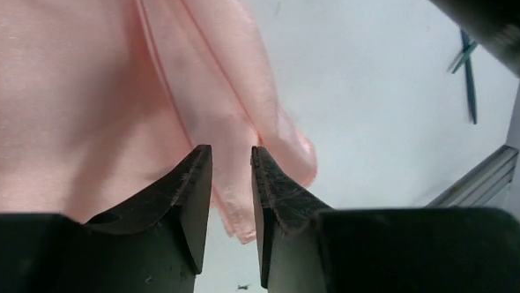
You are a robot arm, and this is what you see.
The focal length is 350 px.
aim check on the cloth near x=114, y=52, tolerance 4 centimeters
No
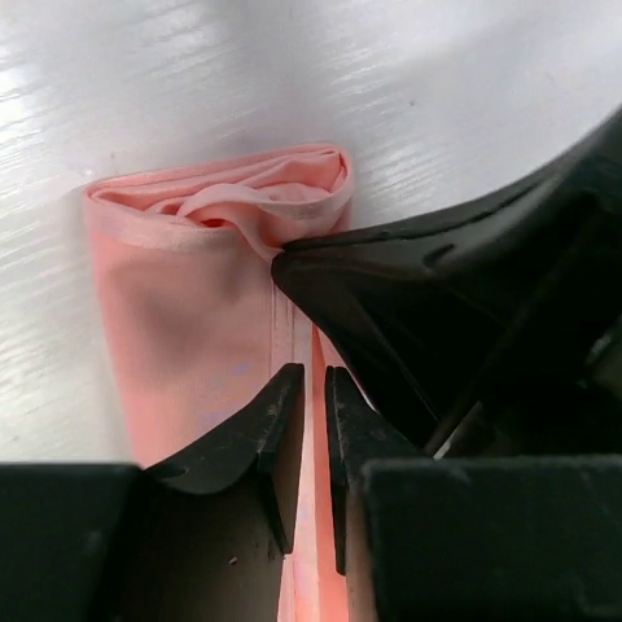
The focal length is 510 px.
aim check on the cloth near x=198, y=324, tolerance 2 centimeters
No
